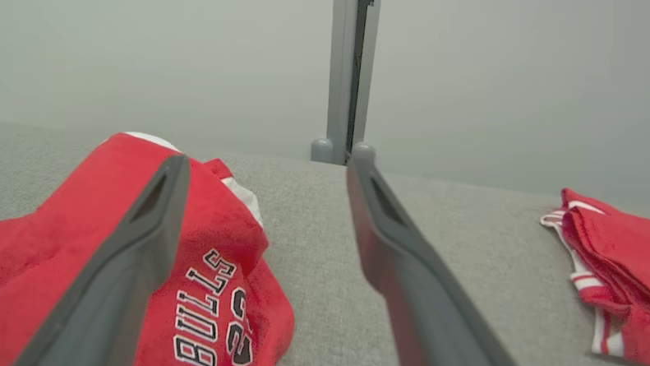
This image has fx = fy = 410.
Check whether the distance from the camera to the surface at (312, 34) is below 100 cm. yep
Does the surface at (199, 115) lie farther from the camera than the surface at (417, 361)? yep
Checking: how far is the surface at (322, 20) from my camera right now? 57.8 cm
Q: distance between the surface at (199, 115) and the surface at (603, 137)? 63.4 cm
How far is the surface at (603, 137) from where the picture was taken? 60.3 cm
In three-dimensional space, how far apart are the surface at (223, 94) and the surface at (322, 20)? 21.6 cm
